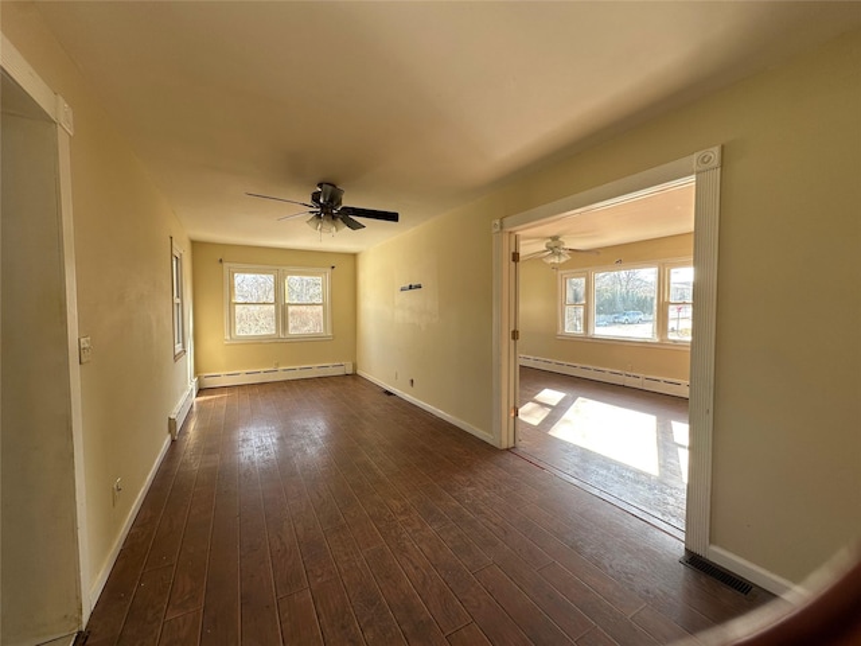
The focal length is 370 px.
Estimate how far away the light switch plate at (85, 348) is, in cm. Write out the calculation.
Endpoints: (84, 336), (85, 363)
Actual size ≈ 12.3 cm
Size in pixels = √((85 - 84)² + (363 - 336)²) = 27 px
Depth = focal length × actual size / size in pixels = 370 × 12.3 / 27 = 168.6 cm
